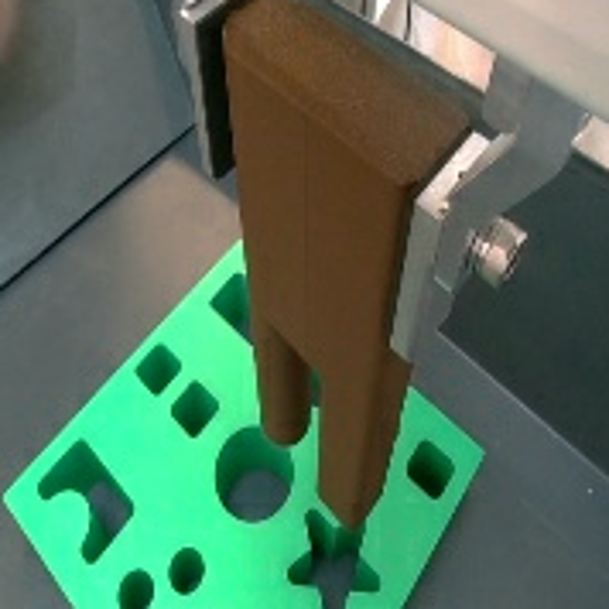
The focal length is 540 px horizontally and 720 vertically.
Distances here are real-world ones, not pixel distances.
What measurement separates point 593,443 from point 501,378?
0.249 feet

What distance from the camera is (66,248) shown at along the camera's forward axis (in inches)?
20.13

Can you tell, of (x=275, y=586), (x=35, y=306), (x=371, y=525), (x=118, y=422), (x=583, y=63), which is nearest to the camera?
(x=583, y=63)

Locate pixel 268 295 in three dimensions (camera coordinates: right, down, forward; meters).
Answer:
(-0.012, -0.002, 0.175)

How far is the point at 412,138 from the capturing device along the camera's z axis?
11.3cm

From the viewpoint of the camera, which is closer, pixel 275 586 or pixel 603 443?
pixel 275 586

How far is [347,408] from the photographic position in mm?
168

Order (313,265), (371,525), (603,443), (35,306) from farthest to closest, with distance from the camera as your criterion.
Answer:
(35,306) > (603,443) > (371,525) > (313,265)

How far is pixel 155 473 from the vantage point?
0.351 m

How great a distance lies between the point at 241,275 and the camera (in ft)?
1.444

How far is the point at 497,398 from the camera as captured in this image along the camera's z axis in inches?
17.30

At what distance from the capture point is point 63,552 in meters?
0.324

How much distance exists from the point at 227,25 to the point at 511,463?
36.1 centimetres

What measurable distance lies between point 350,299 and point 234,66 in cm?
5.3

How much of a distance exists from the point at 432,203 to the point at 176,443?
11.50 inches

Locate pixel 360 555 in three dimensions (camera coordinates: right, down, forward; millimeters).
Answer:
(35, 118, 328)

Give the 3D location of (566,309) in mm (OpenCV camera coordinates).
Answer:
(186, 3, 383)

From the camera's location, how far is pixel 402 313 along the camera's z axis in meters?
0.129

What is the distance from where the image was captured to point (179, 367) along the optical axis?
0.404 metres

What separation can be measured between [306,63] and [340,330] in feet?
0.177

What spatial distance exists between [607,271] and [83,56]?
1.592 ft

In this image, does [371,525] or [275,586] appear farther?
[371,525]

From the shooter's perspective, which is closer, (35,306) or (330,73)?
(330,73)
